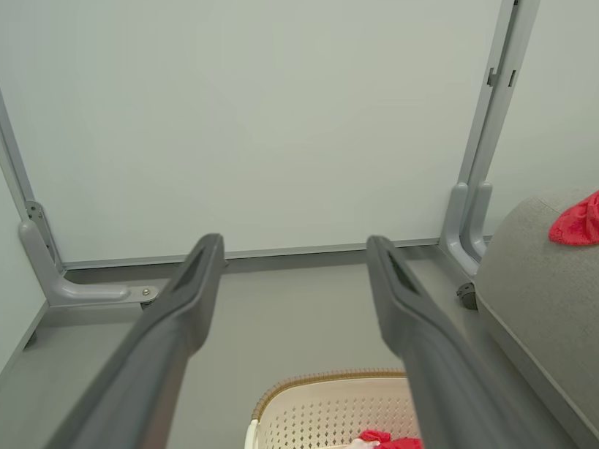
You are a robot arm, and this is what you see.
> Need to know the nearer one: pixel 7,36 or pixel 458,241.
pixel 7,36
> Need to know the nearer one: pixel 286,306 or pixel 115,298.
pixel 115,298
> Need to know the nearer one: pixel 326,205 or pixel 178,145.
pixel 178,145
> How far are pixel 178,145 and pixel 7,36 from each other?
about 33.3 cm
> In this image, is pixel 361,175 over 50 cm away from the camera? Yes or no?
yes
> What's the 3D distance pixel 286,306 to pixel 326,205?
about 25.4 cm
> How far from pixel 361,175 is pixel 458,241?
about 32.2 cm
